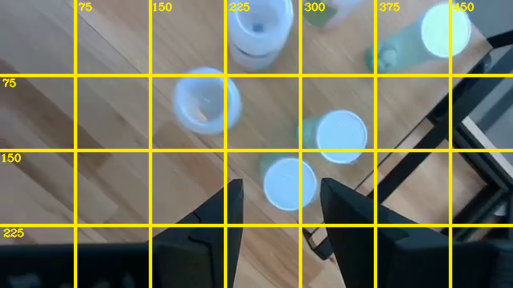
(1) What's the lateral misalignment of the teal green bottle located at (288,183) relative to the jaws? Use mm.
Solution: From here, 3 mm to the right.
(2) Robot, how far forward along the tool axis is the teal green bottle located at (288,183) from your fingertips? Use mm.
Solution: About 19 mm, forward only.
